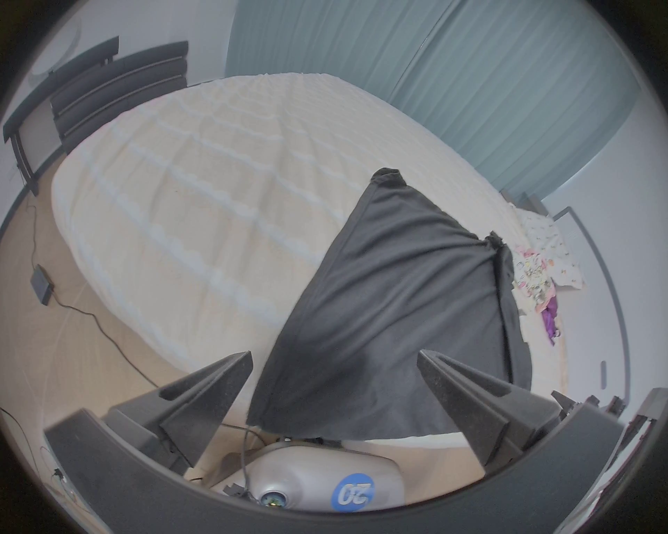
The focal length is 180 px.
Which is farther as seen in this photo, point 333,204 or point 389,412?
point 333,204

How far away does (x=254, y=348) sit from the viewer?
0.448ft

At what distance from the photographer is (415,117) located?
1.101 m

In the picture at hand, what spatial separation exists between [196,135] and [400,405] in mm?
462

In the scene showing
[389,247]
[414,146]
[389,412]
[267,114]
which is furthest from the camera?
[414,146]

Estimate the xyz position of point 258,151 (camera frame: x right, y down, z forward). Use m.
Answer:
(-0.114, -0.177, 0.235)

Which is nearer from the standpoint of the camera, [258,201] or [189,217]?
[189,217]

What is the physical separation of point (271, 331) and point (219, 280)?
2.60 inches

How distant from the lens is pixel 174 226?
0.482 ft

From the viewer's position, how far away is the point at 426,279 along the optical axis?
9.37 inches

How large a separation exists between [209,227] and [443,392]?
0.226 metres

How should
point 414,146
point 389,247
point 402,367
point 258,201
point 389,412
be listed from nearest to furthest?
point 389,412
point 402,367
point 258,201
point 389,247
point 414,146

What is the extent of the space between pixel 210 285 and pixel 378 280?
17.3 centimetres

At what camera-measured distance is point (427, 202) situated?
0.335 meters

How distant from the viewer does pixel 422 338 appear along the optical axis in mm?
194

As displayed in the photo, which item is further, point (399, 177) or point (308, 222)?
point (399, 177)

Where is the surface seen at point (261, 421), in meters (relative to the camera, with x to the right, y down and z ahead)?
(-0.057, 0.122, 0.110)

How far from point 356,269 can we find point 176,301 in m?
0.180

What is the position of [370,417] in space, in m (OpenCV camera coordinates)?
(0.034, 0.139, 0.136)

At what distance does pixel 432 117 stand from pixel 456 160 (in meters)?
0.666

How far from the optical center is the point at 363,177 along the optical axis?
0.984 ft

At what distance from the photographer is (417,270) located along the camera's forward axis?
238 millimetres

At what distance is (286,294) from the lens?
0.167 metres
